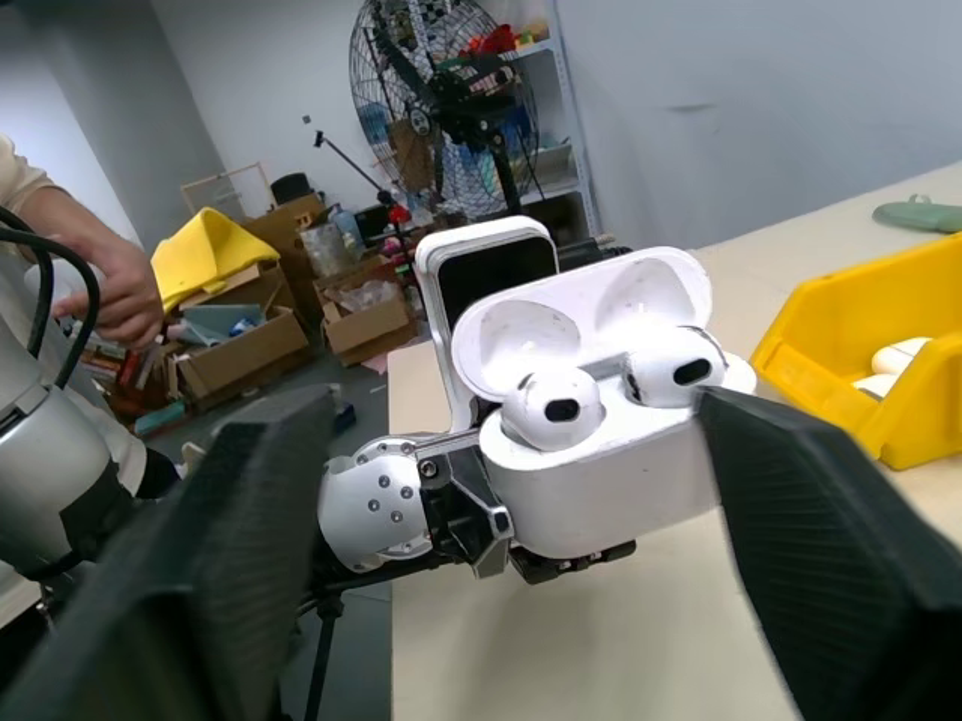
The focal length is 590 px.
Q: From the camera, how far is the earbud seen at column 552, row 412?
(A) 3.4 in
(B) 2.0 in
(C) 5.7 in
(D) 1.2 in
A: C
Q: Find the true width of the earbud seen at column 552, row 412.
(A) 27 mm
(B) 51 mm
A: A
